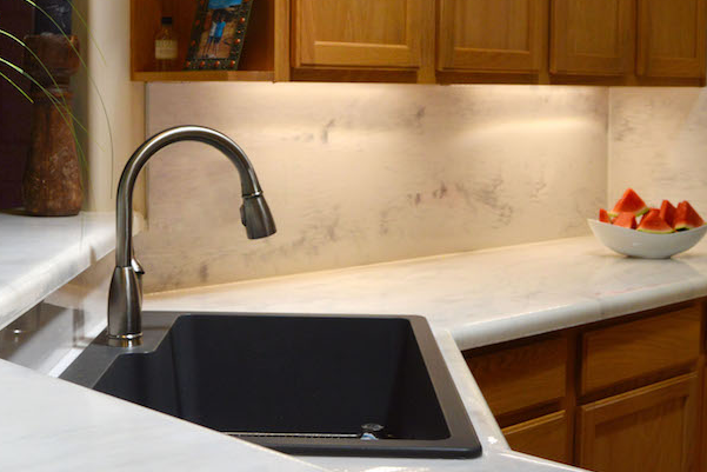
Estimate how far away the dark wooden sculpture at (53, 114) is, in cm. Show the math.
Edge pixels: (53, 33), (53, 217)
Actual span ≈ 36.2 cm
Span in the image = 217 - 33 = 184 px
Focal length ≈ 980 px
Distance = focal length · actual span / span in the image = 980 · 36.2 / 184 = 192.8 cm
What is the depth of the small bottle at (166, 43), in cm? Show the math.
Edge pixels: (166, 16), (166, 71)
Actual span ≈ 11.7 cm
Span in the image = 71 - 16 = 55 px
Distance = focal length · actual span / span in the image = 980 · 11.7 / 55 = 208.5 cm
